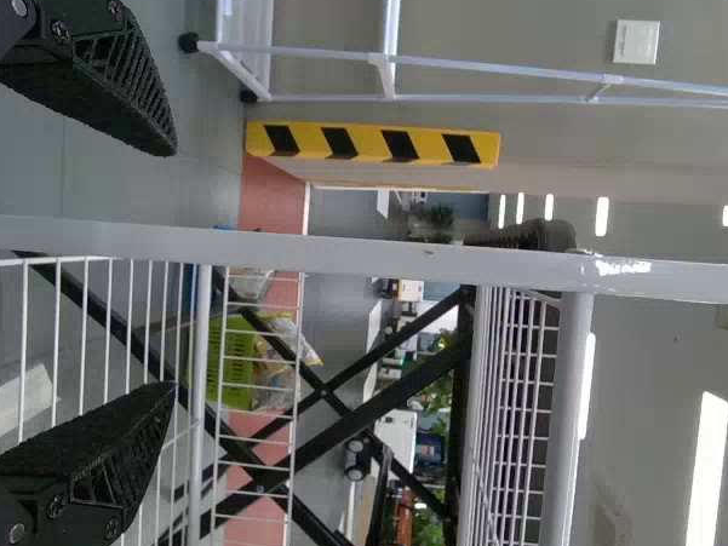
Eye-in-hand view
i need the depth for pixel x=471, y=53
143.6 cm
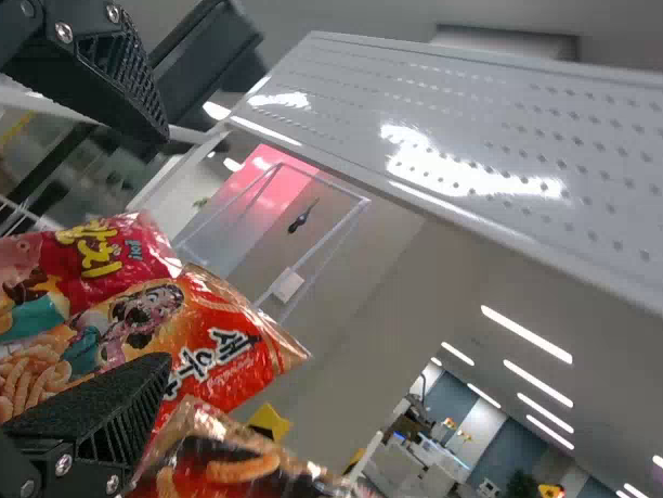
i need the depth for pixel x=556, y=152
33.2 cm
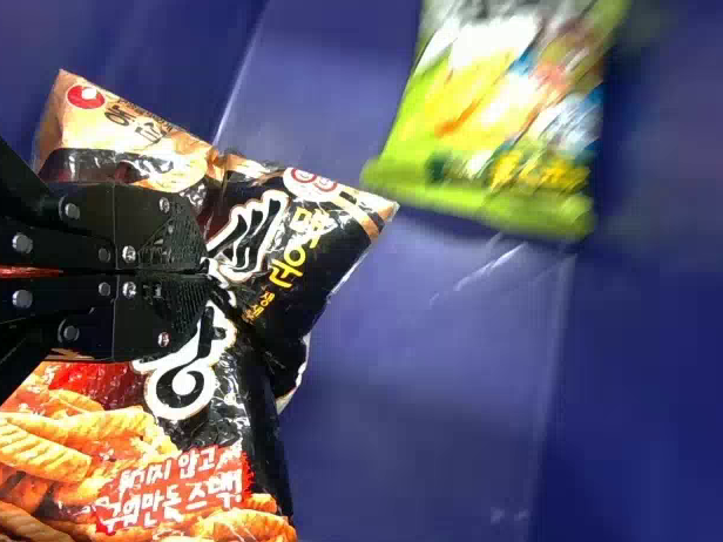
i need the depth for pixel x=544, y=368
32.0 cm
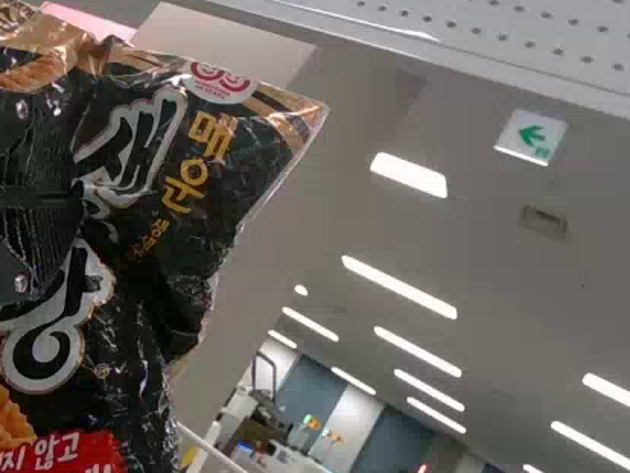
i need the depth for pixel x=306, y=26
38.6 cm
